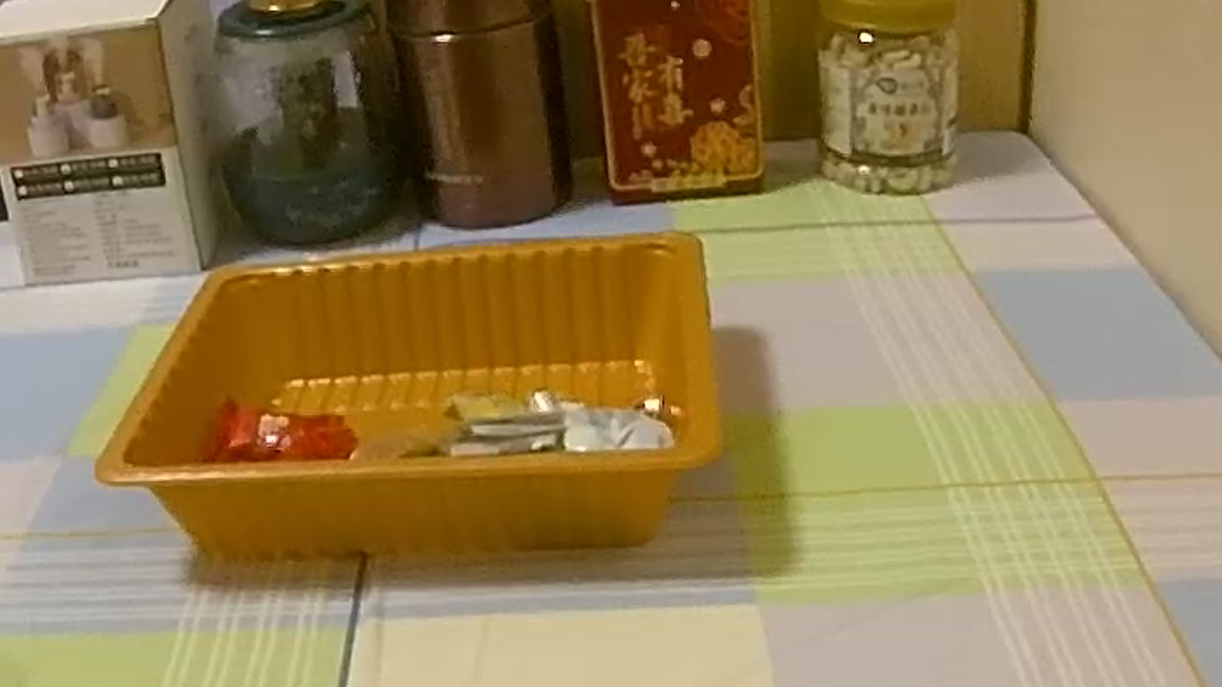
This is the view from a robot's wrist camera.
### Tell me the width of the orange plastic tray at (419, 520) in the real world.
I'd say 272 mm.

